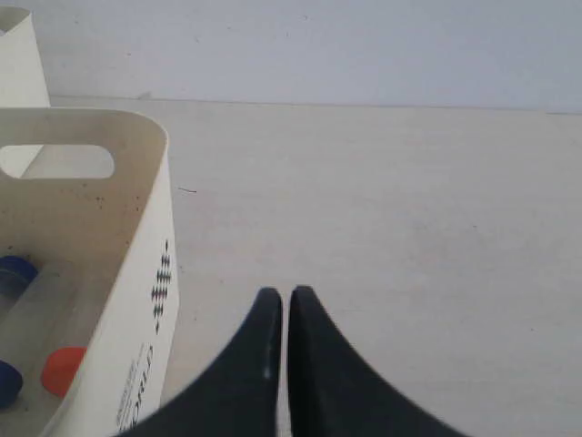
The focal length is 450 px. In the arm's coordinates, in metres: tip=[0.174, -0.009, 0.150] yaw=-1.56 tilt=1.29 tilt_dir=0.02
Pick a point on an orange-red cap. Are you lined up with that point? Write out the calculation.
Orange-red cap: pixel (63, 370)
Where the gripper would land if it went straight down: below the picture
Gap right in the picture ≈ -0.139 m
Gap up in the picture ≈ 0.087 m
Picture right, in the arm's axes = (cos(yaw), sin(yaw)) = (cos(-1.56), sin(-1.56)) = (0.011, -1.000)
Picture up, in the arm's axes = (-sin(yaw), cos(yaw)) = (1.000, 0.011)
Move = gap right × picture right + gap up × picture up = -0.139 × (0.011, -1.000) + 0.087 × (1.000, 0.011) = (0.085, 0.140) m
Goal = tip + move = (0.174, -0.009) + (0.085, 0.140) = (0.259, 0.131) m
Length of the move = √(0.085² + 0.140²) = 0.164 m
Lined up (within 0.02 m)? 0.164 ≥ 0.02, so no
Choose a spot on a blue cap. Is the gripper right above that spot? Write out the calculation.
Blue cap: pixel (17, 273)
Where the gripper would land if it went straight down: below the picture
Gap right in the picture ≈ -0.207 m
Gap up in the picture ≈ 0.169 m
Picture right, in the arm's axes = (cos(yaw), sin(yaw)) = (cos(-1.56), sin(-1.56)) = (0.011, -1.000)
Picture up, in the arm's axes = (-sin(yaw), cos(yaw)) = (1.000, 0.011)
Move = gap right × picture right + gap up × picture up = -0.207 × (0.011, -1.000) + 0.169 × (1.000, 0.011) = (0.167, 0.209) m
Goal = tip + move = (0.174, -0.009) + (0.167, 0.209) = (0.341, 0.200) m
Length of the move = √(0.167² + 0.209²) = 0.268 m
Lined up (within 0.02 m)? 0.268 ≥ 0.02, so no
